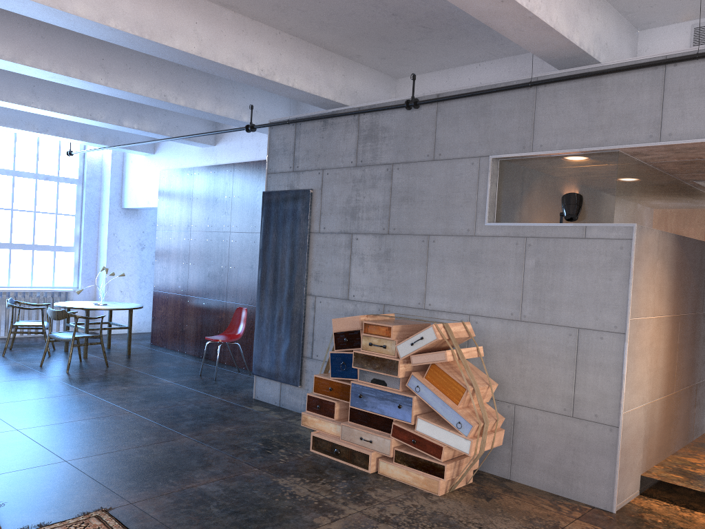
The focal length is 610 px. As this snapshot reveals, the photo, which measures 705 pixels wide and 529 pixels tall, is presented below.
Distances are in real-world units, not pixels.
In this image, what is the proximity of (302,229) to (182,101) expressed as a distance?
86.4 inches

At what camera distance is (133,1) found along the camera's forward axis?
4.91 meters

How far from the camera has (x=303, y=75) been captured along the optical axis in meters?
6.28

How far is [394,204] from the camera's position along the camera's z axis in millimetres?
5990

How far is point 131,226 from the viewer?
12.2 m

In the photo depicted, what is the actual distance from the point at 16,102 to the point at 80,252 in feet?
15.6

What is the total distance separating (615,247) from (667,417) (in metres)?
1.84

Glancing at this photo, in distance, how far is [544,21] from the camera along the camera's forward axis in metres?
4.19

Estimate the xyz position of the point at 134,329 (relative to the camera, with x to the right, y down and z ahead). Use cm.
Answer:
(-496, 105, 1241)

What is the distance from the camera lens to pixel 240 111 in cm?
790

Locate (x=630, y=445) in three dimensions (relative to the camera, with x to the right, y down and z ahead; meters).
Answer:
(1.94, 1.29, 4.69)

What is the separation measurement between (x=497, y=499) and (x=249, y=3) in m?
4.66

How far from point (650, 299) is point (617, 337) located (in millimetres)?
565

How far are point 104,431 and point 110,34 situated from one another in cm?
353

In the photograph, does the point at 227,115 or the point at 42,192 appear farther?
the point at 42,192

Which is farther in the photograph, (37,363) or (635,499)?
(37,363)

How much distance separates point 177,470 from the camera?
15.9 ft

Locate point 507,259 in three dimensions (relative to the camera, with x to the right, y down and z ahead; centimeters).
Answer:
(109, -16, 515)

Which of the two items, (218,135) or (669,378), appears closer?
(669,378)

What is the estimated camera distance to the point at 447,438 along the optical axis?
15.2 ft

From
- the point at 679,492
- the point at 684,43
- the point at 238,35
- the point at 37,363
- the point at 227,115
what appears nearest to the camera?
the point at 679,492

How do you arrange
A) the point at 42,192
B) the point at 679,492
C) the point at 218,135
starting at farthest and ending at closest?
the point at 42,192, the point at 218,135, the point at 679,492

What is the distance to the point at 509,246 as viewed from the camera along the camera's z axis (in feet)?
16.9
